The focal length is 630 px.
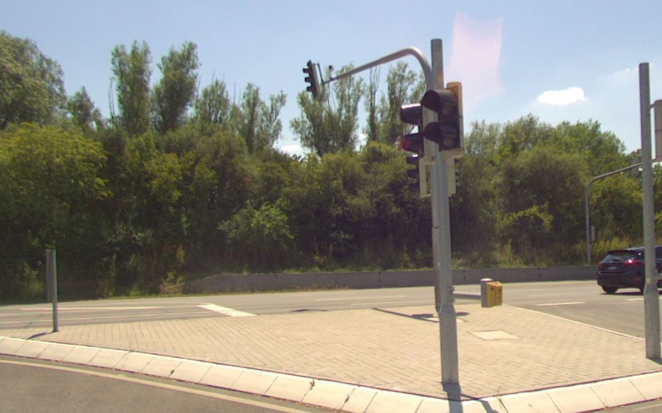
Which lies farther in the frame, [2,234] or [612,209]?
[612,209]

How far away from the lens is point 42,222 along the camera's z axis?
98.7 ft

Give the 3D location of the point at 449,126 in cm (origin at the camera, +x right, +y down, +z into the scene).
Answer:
(103, -67, 540)

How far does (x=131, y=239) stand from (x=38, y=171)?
481 centimetres

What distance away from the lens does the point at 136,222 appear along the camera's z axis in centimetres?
3130

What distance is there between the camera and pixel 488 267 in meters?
34.1

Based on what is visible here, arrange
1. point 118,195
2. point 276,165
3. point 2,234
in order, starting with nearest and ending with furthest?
point 2,234
point 118,195
point 276,165

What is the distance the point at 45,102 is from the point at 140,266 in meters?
14.7

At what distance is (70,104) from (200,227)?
15.7 m

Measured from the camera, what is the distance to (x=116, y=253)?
29.3 m

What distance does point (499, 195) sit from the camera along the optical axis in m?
40.7

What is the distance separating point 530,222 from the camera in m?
38.0

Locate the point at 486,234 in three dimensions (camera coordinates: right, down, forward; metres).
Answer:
(9.47, 1.65, 37.65)

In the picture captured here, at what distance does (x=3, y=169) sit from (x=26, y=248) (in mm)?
3550

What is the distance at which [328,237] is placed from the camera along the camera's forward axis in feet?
109

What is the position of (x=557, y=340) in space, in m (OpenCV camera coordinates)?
(3.03, 1.74, 8.07)

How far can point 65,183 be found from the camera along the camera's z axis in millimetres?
27109

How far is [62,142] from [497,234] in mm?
24087

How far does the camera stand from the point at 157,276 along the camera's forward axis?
29.5m

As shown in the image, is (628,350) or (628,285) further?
(628,285)

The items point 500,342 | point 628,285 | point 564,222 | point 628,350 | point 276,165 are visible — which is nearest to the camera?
point 628,350

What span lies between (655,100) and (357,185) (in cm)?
2953

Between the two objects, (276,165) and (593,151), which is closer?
(276,165)
